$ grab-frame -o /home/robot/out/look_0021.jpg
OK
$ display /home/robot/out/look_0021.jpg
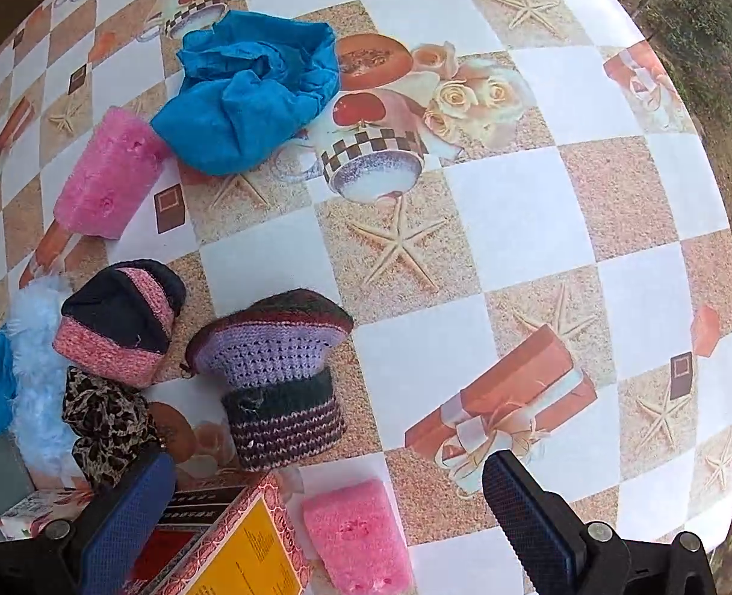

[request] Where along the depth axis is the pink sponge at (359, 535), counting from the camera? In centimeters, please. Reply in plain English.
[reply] Looks like 15.6 cm.
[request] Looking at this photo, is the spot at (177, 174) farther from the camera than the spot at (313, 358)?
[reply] yes
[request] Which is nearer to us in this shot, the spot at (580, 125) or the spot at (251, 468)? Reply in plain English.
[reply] the spot at (251, 468)
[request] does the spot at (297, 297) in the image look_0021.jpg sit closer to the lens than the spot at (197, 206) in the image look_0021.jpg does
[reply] yes
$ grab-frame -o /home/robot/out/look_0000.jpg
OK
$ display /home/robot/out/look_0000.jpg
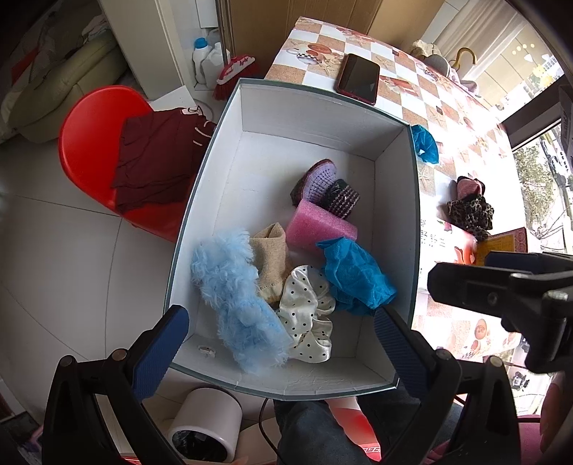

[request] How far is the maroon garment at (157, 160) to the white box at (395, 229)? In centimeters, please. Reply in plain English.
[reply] Somewhere around 58.7 cm.
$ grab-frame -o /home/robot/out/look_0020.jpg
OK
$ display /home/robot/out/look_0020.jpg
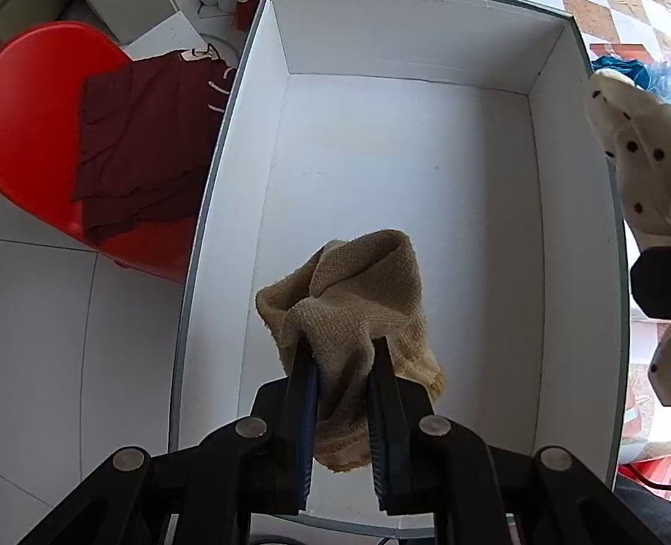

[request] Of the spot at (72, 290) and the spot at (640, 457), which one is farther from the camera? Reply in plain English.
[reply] The spot at (72, 290) is further away.
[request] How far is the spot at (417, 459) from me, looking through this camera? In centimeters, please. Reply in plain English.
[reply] Roughly 7.6 cm.
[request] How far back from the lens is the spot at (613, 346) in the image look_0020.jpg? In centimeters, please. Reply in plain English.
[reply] 15.8 cm, roughly.
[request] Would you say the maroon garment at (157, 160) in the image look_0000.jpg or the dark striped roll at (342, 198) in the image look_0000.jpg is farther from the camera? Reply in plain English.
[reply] The maroon garment is further away.
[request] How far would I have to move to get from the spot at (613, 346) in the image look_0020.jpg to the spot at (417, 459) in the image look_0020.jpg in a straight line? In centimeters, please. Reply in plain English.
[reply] Straight line: 14.2 cm.
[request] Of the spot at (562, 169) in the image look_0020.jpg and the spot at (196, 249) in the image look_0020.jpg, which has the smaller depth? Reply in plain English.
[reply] Closer: the spot at (196, 249) in the image look_0020.jpg
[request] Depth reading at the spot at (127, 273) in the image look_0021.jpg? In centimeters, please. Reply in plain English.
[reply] 14.6 cm, roughly.
